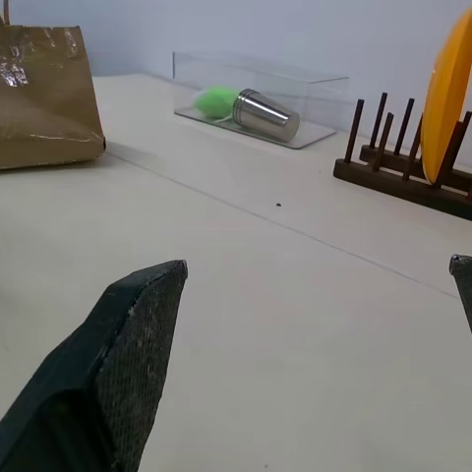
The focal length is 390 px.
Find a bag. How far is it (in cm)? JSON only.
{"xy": [33, 112], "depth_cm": 36.6}
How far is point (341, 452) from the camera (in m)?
0.169
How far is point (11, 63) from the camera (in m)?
0.359
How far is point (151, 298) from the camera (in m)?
0.079
